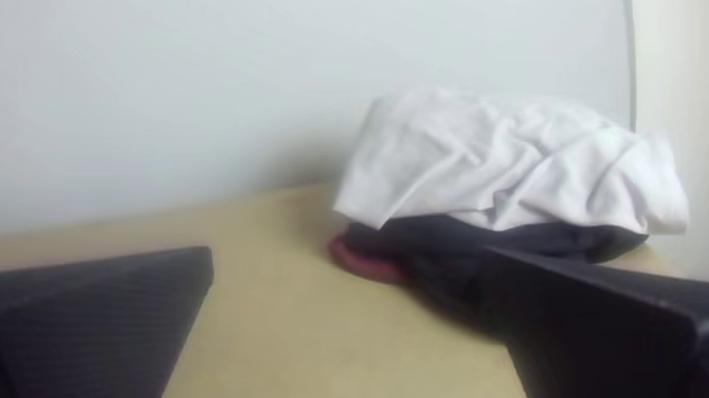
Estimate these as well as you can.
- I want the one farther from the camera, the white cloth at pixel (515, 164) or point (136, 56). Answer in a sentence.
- Point (136, 56) is further away.
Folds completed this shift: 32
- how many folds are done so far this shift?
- 32 folds are done this shift.
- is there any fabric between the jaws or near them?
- Yes, there's a pile of fabric near the right jaw.
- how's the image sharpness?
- Soft and a bit blurry.
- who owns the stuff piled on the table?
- Can't tell who owns it from a photo.
